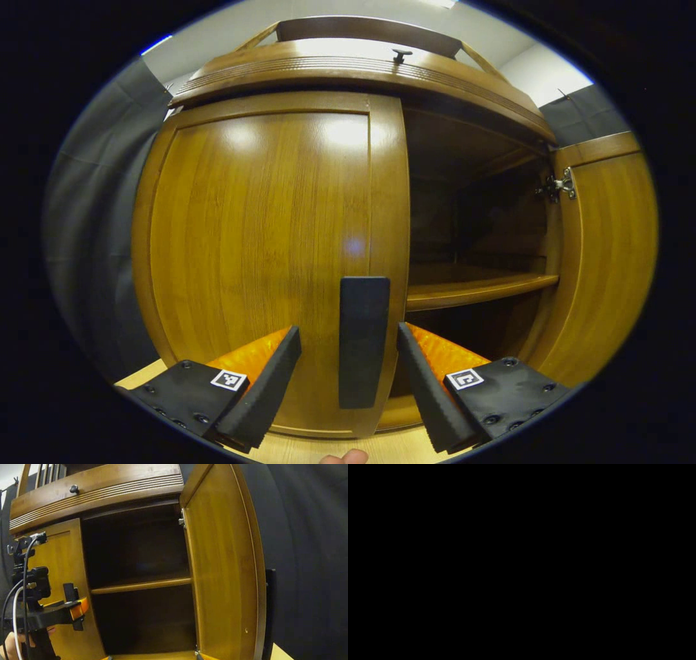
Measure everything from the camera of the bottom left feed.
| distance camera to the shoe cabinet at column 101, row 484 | 17.1 inches |
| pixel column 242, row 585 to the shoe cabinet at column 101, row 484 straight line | 17.9 inches |
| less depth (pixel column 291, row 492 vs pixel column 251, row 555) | Pixel column 251, row 555 |
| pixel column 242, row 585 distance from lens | 7.1 inches |
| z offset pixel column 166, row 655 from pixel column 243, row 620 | 13.6 inches |
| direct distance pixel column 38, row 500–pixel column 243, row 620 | 24.8 inches |
